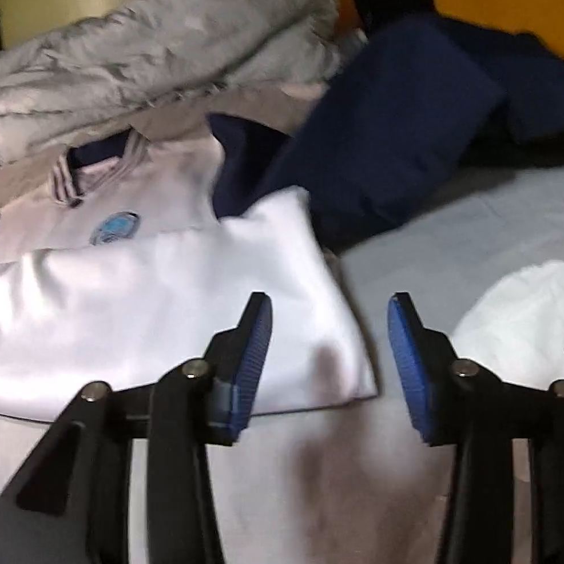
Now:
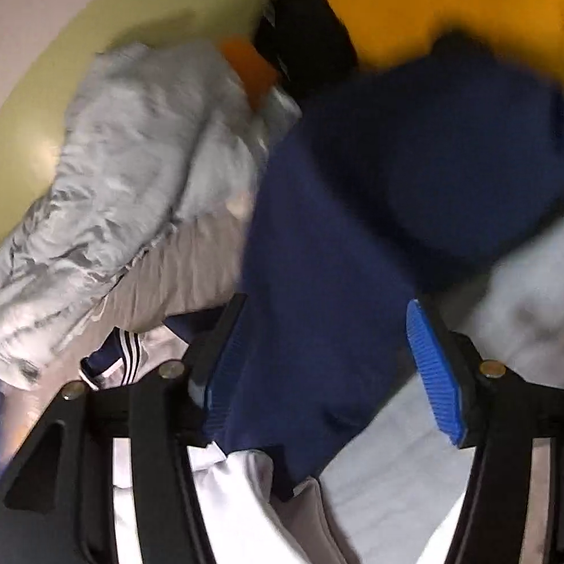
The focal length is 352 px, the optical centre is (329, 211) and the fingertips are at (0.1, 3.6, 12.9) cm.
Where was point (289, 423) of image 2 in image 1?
[331, 197]
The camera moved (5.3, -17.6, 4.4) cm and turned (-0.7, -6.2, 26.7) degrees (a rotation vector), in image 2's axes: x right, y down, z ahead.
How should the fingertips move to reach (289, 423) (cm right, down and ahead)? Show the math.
Same point in image 1: (331, 197)
Lens distortion: too large to triangulate
Estimated depth ≈ 22.3 cm
Right of the camera ≈ -3.0 cm
Down from the camera ≈ 15.6 cm
From the fingertips = (right, down, depth) − fingertips = (-3.0, 15.6, 22.3) − (0.1, 3.6, 12.9) = (-3.1, 12.0, 9.4) cm
Is that point where the fingertips would close? no
